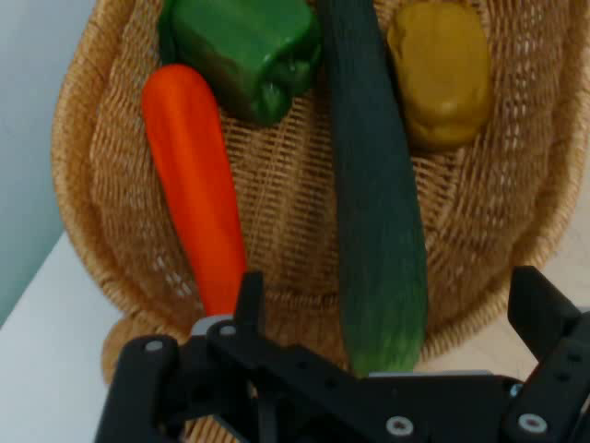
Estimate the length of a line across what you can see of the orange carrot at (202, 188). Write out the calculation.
Real size ≈ 3.6 cm
Endpoints: (165, 197), (232, 182)
Size in pixels = √((232 − 165)² + (197 − 182)²) = 69 px
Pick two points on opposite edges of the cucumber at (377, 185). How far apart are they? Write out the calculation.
Real size ≈ 3.8 cm
Endpoints: (335, 188), (414, 183)
Size in pixels = √((414 − 335)² + (188 − 183)²) = 79 px
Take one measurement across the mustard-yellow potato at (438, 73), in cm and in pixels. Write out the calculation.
Real size ≈ 5.0 cm
Endpoints: (398, 83), (491, 62)
Size in pixels = √((491 − 398)² + (83 − 62)²) = 95 px
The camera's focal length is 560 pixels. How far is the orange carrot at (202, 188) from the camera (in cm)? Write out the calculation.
Distance from the camera = focal length × real size / size in pixels = 560 × 3.6 / 69 = 29.2 cm
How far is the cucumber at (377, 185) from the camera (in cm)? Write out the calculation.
Distance from the camera = focal length × real size / size in pixels = 560 × 3.8 / 79 = 26.9 cm
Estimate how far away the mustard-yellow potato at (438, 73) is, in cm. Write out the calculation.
Distance from the camera = focal length × real size / size in pixels = 560 × 5.0 / 95 = 29.5 cm
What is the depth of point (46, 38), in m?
0.453
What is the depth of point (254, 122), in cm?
34.1
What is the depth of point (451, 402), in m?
0.109
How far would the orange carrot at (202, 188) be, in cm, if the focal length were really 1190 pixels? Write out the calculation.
Distance from the camera = focal length × real size / size in pixels = 1190 × 3.6 / 69 = 62.1 cm
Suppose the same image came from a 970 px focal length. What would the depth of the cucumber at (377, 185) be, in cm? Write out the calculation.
Distance from the camera = focal length × real size / size in pixels = 970 × 3.8 / 79 = 46.7 cm
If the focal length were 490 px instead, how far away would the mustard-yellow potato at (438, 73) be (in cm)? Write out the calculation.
Distance from the camera = focal length × real size / size in pixels = 490 × 5.0 / 95 = 25.8 cm
